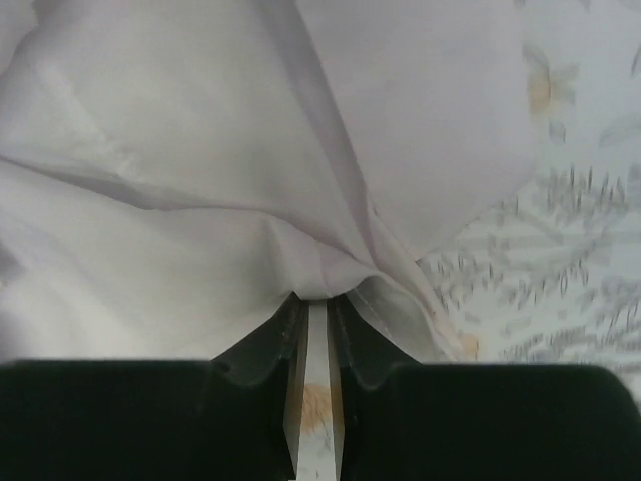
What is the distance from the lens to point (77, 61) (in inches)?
4.52

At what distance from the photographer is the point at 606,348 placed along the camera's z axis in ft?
0.511

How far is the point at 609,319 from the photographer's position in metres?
0.149

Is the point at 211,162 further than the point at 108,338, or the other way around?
the point at 108,338

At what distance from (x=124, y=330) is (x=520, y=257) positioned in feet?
0.543

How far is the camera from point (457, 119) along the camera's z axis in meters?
0.118

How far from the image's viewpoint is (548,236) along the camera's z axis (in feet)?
0.438

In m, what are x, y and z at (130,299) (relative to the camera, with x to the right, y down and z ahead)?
(-0.079, 0.022, 0.162)

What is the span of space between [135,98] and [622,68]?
140 millimetres

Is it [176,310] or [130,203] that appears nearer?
[130,203]

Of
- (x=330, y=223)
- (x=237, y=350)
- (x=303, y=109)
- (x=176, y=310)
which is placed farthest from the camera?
(x=176, y=310)

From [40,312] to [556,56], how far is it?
0.214 meters

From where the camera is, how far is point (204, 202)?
0.458ft

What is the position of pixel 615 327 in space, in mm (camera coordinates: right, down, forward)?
(114, 32, 150)

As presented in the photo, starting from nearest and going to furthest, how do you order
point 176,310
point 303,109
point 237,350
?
point 237,350, point 303,109, point 176,310

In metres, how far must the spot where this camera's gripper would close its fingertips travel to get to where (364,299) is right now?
0.020

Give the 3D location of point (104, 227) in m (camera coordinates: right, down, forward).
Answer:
(-0.081, -0.006, 0.146)

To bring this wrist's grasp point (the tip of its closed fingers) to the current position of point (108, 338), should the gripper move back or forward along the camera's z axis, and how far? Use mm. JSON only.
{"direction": "forward", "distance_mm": 28}

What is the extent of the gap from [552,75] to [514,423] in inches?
4.38

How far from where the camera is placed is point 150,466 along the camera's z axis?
0.029m

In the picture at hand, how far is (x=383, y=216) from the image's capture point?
138mm

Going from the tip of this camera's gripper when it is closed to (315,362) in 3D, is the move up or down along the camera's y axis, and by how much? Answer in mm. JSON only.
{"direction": "down", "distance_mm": 33}

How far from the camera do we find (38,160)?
13.2cm

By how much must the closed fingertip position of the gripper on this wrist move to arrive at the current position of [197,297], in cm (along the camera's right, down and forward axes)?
(-4.8, 0.2, 1.0)

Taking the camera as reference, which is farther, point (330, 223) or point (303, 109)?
point (330, 223)

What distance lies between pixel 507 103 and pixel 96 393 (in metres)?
0.122

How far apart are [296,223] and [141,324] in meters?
0.086
